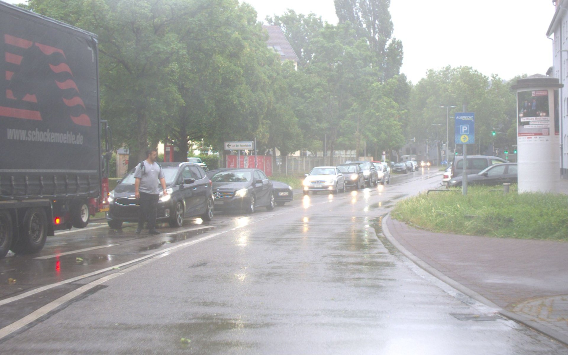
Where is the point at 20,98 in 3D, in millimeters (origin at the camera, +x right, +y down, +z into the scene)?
(-4203, -1211, 16315)

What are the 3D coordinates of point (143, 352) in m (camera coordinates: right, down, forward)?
(-1.09, 1.40, 8.00)

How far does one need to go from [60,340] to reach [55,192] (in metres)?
9.35

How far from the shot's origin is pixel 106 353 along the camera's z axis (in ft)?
25.6

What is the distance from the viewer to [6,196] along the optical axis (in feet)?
51.9

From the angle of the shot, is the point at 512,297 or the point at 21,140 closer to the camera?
the point at 512,297

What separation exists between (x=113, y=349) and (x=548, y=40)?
4.97m

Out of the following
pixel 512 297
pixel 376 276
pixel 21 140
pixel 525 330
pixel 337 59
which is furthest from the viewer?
pixel 337 59

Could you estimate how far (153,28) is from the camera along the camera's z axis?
104ft

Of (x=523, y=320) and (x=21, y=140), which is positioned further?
(x=21, y=140)

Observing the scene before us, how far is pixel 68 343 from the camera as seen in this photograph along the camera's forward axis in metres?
8.30

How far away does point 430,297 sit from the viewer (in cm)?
1187

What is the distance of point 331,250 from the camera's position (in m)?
17.8

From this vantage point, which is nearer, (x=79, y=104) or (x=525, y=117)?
(x=525, y=117)

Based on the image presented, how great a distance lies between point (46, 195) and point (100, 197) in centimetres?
277

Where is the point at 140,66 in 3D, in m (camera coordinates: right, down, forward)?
(-5.20, -3.92, 37.17)

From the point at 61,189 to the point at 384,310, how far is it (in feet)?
28.3

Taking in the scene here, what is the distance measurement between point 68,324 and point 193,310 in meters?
1.45

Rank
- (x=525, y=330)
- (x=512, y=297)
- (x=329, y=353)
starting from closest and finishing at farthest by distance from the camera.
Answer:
(x=329, y=353) → (x=525, y=330) → (x=512, y=297)

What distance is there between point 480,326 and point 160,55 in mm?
24081

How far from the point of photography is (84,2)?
107ft

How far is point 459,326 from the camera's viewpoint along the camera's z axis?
9820mm

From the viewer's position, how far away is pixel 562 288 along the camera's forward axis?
31.3ft
